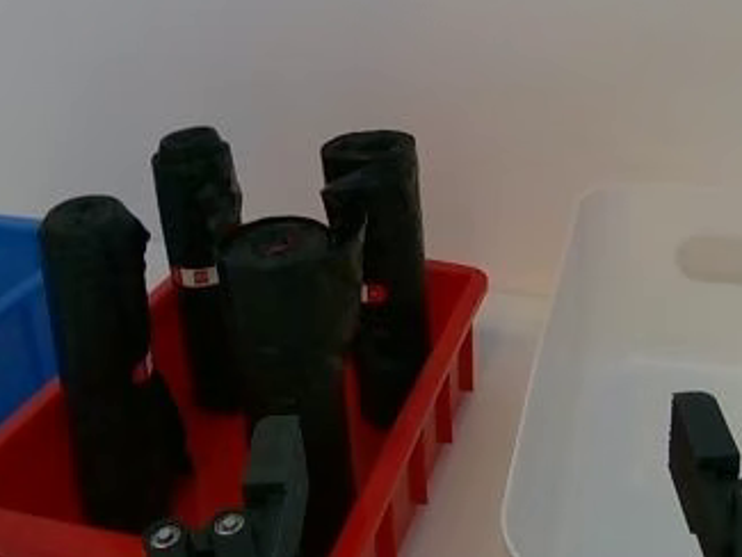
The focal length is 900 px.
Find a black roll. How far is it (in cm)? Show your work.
Location: (128, 437)
Edges: (59, 373), (149, 357)
Apparent size = √((149 − 59)² + (373 − 357)²) = 91 px
True size ≈ 3.7 cm
Depth = focal length × true size / apparent size = 900 × 3.7 / 91 = 36.6 cm
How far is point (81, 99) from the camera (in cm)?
67.2
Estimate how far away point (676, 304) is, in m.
0.532
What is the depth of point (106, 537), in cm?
33.3
